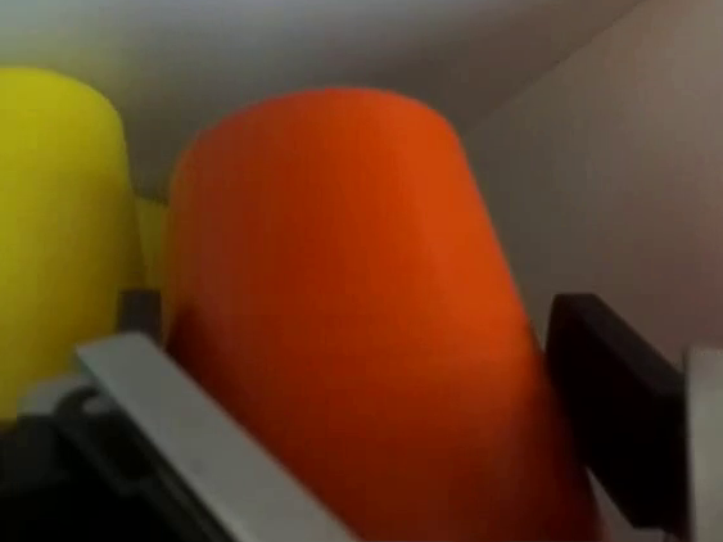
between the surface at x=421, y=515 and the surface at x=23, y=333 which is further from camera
the surface at x=23, y=333
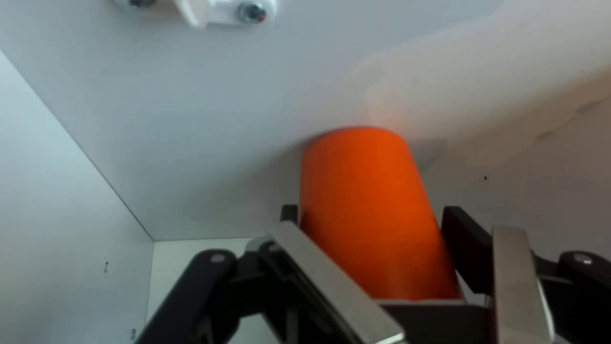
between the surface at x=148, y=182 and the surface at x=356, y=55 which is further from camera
the surface at x=148, y=182
